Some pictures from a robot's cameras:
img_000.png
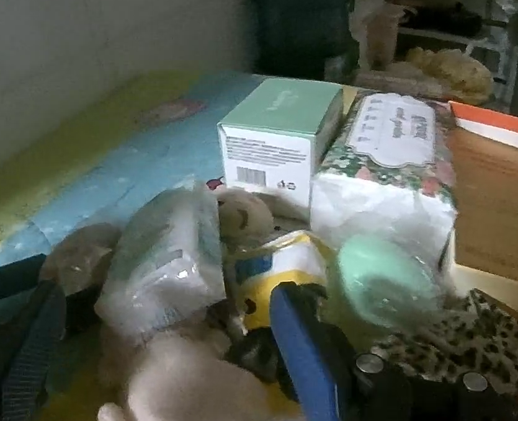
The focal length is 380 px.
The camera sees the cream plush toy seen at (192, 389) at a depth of twelve centimetres.
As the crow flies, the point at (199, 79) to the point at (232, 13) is forty-five centimetres.
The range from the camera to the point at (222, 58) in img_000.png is eighty-three centimetres.
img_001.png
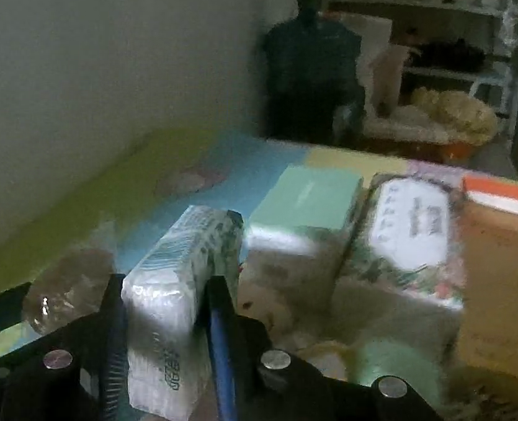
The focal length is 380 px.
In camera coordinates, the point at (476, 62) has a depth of one hundred sixty-eight centimetres.
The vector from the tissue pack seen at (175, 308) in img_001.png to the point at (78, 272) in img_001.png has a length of eight centimetres.
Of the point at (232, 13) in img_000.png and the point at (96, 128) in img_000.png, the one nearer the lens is the point at (96, 128) in img_000.png.
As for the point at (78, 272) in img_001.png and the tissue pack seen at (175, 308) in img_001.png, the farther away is the point at (78, 272) in img_001.png.
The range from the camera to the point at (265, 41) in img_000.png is one hundred centimetres.
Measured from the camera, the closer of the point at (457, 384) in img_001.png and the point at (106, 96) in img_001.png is the point at (457, 384) in img_001.png.
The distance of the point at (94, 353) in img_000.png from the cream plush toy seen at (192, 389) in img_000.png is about nine centimetres.
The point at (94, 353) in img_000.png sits eighteen centimetres from the camera.
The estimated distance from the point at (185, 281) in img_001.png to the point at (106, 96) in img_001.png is forty-five centimetres.
